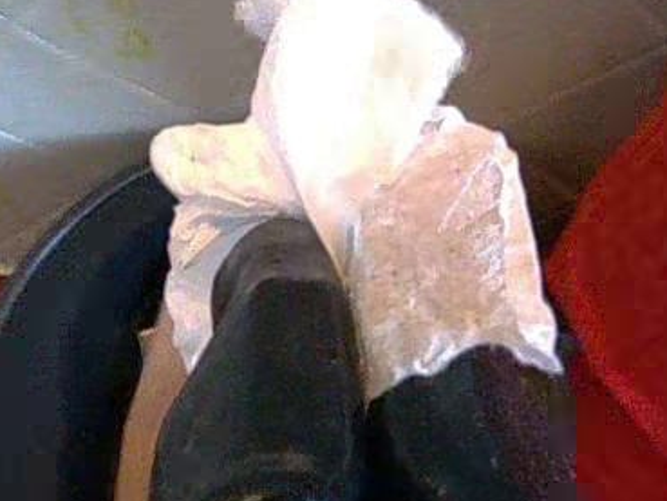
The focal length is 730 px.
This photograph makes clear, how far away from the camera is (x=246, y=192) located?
102 mm

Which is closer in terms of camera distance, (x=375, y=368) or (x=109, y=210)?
(x=375, y=368)

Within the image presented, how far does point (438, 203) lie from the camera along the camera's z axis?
3.32 inches

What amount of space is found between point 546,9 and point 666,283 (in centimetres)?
12.0

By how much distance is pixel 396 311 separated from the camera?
68 millimetres

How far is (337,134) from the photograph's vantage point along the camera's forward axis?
3.80 inches

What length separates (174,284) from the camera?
0.117 meters

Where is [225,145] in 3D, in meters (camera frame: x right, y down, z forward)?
(-0.016, -0.015, 0.105)

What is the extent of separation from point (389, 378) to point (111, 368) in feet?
1.379

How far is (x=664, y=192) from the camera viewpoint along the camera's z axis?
263mm

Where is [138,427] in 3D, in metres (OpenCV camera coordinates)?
(-0.121, 0.109, 0.446)

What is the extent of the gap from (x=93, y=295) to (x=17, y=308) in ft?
0.182

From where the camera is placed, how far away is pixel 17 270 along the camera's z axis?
1.218ft

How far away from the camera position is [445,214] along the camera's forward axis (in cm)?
8.2

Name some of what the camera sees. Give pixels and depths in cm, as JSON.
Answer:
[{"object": "crumpled white tissue", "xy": [344, 163], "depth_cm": 9.4}, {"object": "round black bin", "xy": [37, 416], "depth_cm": 39.2}]

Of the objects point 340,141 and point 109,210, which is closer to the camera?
point 340,141

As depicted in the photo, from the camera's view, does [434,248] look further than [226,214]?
No
